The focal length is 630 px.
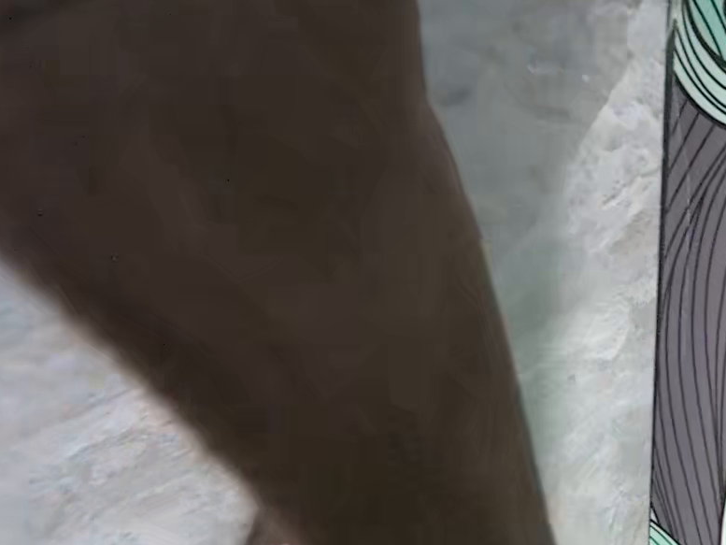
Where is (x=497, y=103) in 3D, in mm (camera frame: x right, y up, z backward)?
(62, 72, -283)

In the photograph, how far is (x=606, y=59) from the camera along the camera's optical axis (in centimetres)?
30.3

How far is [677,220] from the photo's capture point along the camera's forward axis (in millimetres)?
376

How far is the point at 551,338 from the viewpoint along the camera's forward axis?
34.2cm

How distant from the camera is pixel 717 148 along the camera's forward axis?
33.7 centimetres

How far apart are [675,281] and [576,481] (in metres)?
0.143

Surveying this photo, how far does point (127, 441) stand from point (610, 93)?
257 mm

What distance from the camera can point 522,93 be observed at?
287 millimetres

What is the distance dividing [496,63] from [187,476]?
0.664ft

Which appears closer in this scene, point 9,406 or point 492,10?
point 9,406

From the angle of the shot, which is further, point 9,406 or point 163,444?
point 163,444

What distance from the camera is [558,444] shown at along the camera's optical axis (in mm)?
372

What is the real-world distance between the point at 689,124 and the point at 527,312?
0.154m

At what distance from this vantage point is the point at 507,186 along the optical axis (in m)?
0.299

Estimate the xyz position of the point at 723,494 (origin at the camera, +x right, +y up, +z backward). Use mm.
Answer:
(264, -156, -410)

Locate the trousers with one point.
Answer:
(252, 259)

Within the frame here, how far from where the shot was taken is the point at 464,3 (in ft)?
0.863
